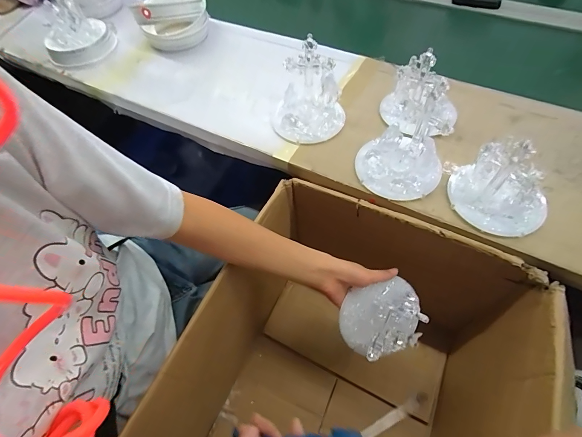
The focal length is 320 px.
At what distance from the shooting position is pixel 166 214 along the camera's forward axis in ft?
1.130

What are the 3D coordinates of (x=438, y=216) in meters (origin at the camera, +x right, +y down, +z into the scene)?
(0.215, -0.003, 0.465)

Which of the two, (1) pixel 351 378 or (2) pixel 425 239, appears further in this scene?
(1) pixel 351 378

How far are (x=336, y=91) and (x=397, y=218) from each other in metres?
0.245

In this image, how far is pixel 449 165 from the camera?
51.6 centimetres

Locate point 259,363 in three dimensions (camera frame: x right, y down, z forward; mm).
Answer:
(-65, 304, 668)

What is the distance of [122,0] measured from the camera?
89.6 centimetres

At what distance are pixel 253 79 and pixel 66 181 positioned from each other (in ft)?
1.632

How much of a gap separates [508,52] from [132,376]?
106.1 centimetres

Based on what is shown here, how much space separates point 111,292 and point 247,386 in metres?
0.421

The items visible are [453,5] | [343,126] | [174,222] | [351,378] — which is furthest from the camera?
[453,5]

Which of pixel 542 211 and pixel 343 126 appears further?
pixel 343 126

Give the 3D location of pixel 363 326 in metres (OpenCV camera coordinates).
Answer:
(0.109, 0.164, 0.482)

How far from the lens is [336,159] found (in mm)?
532

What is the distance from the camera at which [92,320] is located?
1.026ft

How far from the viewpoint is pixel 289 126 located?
570 mm

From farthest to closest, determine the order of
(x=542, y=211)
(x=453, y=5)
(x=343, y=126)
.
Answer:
(x=453, y=5)
(x=343, y=126)
(x=542, y=211)

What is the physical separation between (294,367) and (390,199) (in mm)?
410

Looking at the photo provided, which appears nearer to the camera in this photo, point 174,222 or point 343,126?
point 174,222

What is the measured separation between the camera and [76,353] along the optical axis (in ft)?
0.934

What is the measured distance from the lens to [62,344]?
0.276m

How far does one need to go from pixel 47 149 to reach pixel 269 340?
0.566 meters

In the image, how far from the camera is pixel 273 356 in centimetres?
67.7
